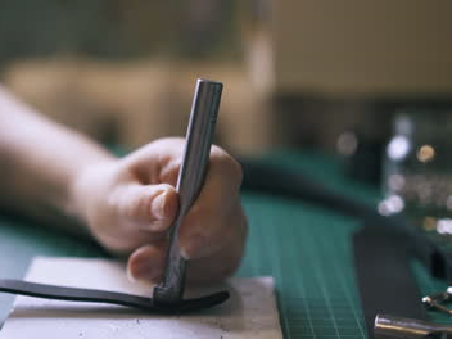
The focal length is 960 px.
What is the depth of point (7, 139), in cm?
73.2
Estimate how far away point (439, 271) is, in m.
0.612
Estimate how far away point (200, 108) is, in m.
0.492
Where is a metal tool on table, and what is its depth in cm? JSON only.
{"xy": [189, 184], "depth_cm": 50.8}
